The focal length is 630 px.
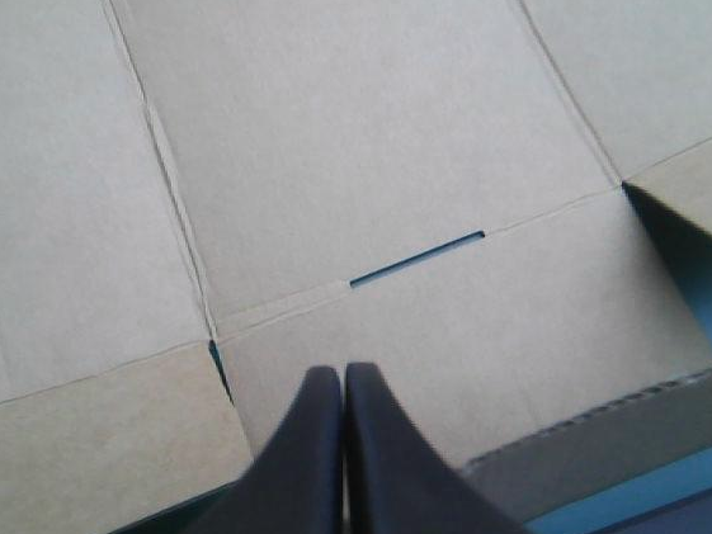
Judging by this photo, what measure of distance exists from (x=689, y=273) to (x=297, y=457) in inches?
8.33

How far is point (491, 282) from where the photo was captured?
0.25 meters

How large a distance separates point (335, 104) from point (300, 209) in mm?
50

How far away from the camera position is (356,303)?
0.816 ft

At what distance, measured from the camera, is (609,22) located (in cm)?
27.4

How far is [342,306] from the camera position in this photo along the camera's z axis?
0.816ft

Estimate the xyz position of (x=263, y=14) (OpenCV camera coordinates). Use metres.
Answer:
(-0.042, -0.115, 0.282)

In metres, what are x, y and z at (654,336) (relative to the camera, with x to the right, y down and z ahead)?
(0.111, 0.026, 0.241)

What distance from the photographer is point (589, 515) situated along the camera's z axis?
22.4 cm

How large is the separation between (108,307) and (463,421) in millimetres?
146

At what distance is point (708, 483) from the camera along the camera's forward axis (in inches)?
8.87

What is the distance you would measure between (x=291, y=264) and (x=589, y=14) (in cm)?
16.9

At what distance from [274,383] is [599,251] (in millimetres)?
136

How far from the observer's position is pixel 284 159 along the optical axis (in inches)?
10.44

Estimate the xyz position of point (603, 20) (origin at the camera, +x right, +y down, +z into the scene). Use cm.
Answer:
(10.7, -10.7, 27.5)

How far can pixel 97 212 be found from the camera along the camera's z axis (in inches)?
10.33

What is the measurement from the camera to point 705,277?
245mm

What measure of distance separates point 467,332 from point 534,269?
37 mm
